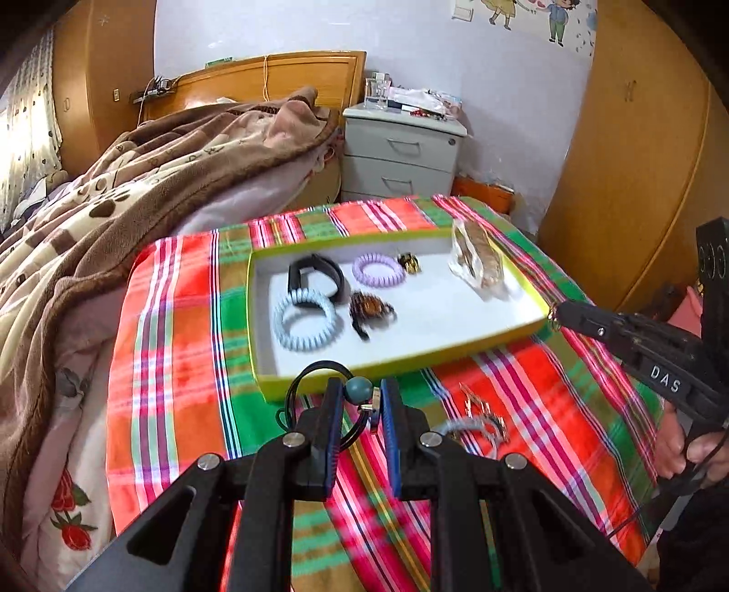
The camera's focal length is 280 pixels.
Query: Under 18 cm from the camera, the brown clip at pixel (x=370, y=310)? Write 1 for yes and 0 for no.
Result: 0
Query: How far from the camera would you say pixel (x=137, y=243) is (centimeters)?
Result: approximately 34.1 cm
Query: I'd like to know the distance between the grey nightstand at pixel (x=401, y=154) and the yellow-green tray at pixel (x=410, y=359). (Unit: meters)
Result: approximately 0.829 m
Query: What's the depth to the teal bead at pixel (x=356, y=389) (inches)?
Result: approximately 4.6 in
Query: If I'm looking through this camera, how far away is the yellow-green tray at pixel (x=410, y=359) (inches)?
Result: approximately 7.7 in
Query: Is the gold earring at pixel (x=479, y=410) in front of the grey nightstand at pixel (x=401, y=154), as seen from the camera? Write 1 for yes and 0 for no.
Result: 1
